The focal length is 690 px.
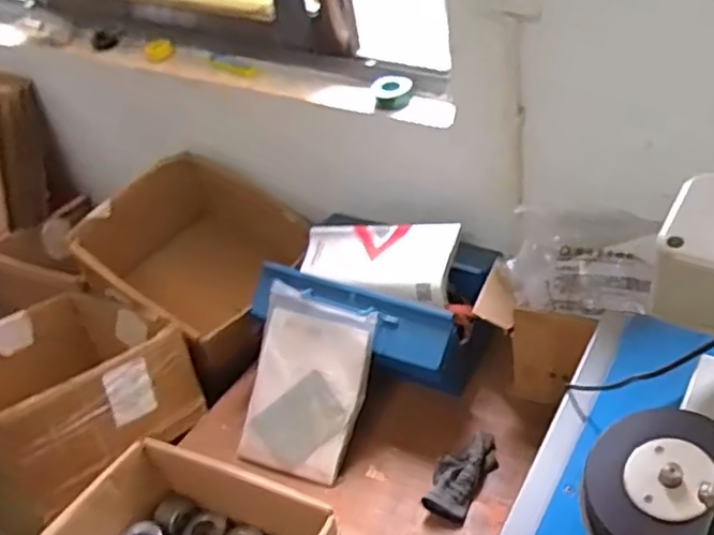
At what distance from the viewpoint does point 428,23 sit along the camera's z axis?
1.53 metres

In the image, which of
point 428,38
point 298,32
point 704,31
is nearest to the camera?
point 704,31

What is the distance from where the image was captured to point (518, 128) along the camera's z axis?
1.01 metres

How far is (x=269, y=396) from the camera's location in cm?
112.1

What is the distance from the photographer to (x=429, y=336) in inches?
40.85

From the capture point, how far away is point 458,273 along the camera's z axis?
111.8 centimetres

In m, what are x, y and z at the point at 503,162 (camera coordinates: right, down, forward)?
(0.224, -0.150, 1.050)

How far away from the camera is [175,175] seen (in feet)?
4.70

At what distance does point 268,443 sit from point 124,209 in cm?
54.3

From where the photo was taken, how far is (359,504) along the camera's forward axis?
1.03 meters

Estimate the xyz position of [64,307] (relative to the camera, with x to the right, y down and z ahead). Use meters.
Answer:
(-0.508, 0.086, 1.355)

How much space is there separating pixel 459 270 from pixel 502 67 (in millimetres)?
312

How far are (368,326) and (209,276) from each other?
0.58 metres

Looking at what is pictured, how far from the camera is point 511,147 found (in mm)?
1026

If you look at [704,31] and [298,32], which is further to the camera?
[298,32]

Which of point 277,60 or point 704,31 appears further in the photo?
point 277,60

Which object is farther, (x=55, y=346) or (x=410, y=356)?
(x=55, y=346)

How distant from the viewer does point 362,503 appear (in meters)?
1.03

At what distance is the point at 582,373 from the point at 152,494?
2.037ft

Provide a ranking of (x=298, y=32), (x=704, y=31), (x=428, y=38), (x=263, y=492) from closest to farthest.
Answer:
1. (x=704, y=31)
2. (x=263, y=492)
3. (x=298, y=32)
4. (x=428, y=38)

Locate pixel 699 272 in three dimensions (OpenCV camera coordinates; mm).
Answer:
(113, 2, 216)

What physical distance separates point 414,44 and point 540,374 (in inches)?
31.77

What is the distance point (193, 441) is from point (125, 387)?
0.516 feet
